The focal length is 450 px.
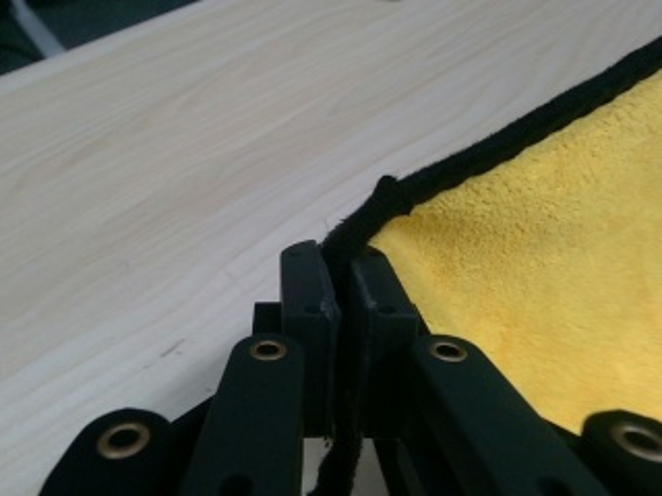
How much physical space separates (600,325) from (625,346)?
13 millimetres

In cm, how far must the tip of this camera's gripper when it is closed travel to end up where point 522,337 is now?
12.4

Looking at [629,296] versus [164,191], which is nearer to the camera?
[629,296]

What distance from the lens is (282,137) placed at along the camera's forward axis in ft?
0.923

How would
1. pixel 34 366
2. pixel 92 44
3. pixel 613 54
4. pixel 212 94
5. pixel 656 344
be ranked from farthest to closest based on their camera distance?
pixel 613 54 > pixel 92 44 > pixel 212 94 > pixel 656 344 > pixel 34 366

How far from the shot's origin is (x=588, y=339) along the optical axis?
0.675 feet

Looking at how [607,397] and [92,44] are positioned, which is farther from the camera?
[92,44]

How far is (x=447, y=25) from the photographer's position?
0.369 m

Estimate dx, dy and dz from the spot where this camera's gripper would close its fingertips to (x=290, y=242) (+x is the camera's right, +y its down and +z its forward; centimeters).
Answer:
(-2.1, -0.9, 12.2)

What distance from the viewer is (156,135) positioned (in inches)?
10.83

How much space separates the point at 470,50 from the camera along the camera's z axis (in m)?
0.350

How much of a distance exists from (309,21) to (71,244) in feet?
0.848

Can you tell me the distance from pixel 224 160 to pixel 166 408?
0.485 feet

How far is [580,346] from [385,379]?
0.161 metres

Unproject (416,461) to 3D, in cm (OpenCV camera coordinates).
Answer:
(1.3, 3.2, 6.8)

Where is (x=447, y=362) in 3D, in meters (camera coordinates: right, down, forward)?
(0.017, 0.017, 0.069)

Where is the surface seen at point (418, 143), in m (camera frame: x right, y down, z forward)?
(0.054, -0.065, 0.286)

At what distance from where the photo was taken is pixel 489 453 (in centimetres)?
5.1

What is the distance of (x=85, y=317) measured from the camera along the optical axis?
0.202 metres

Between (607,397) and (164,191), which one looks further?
(164,191)

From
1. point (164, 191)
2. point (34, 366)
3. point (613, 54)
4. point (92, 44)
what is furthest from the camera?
point (613, 54)

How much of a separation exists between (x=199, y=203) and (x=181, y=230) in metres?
0.020

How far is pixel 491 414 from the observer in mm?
58

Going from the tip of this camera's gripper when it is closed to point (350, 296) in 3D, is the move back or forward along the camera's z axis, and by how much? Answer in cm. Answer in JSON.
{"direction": "back", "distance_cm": 2.3}

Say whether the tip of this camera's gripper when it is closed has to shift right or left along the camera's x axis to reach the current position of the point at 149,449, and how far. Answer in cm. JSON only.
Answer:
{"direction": "left", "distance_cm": 2.2}

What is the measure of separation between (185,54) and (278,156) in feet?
0.431

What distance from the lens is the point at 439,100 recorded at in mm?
312
